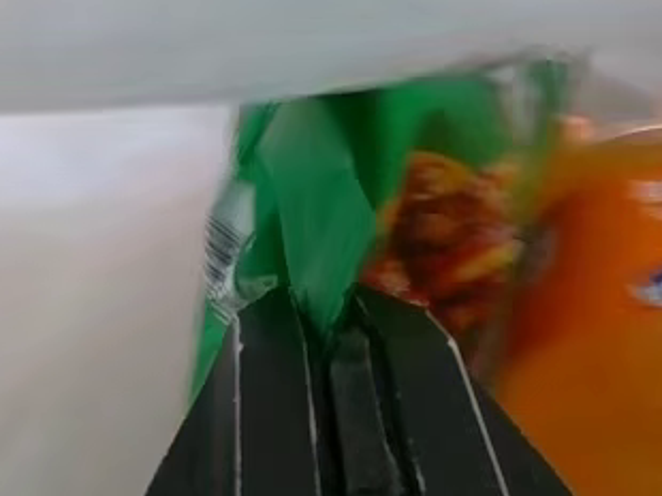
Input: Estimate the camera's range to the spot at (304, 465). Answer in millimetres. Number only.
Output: 63
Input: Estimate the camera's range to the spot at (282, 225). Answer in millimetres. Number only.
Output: 94
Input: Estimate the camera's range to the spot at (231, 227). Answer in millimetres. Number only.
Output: 105
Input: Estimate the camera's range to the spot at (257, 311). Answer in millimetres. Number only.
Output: 83
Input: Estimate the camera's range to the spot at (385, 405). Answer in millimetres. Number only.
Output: 72
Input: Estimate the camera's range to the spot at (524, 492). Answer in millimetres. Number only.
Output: 65
